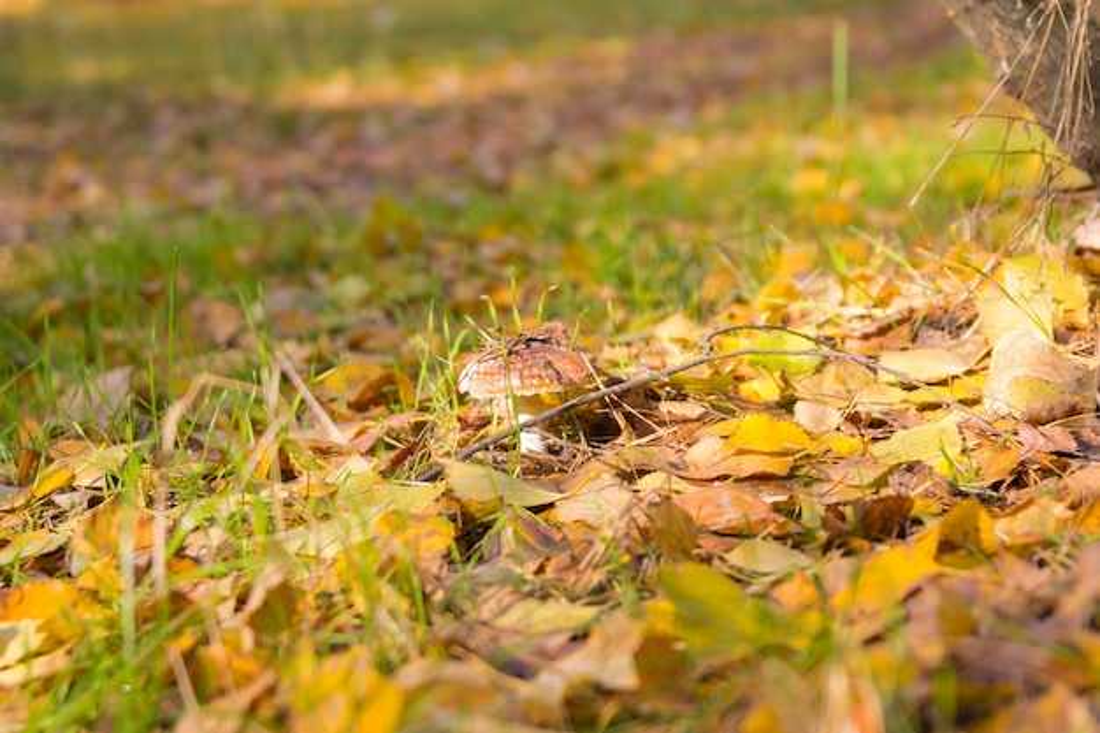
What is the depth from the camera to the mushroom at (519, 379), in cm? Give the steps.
Opposite edges: (570, 330), (492, 412)
Physical size across the line of sight: about 6.4 cm
Apparent size = sqrt((570 - 492)^2 + (412 - 330)^2) = 113 px
Focal length: about 1640 px
Depth = focal length * physical size / apparent size = 1640 * 6.4 / 113 = 92.9 cm
